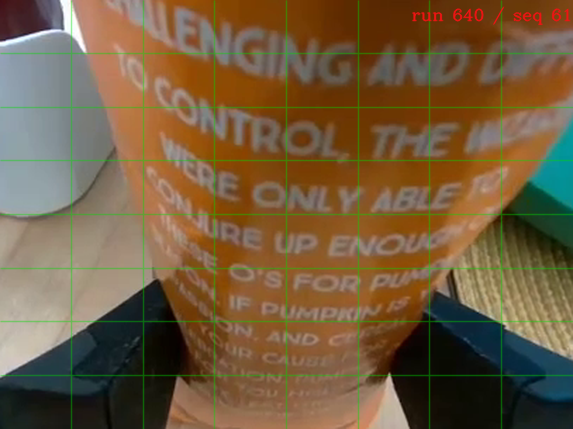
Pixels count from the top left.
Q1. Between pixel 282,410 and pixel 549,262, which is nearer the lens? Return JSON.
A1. {"result": "pixel 282,410"}

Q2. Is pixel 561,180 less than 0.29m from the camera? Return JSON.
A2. {"result": true}

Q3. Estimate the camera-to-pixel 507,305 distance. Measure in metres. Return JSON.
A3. {"result_m": 0.176}

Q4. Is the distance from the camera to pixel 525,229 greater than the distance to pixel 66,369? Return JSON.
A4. {"result": true}

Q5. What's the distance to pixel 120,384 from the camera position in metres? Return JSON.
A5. {"result_m": 0.062}

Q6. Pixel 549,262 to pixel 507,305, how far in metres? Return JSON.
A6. {"result_m": 0.032}

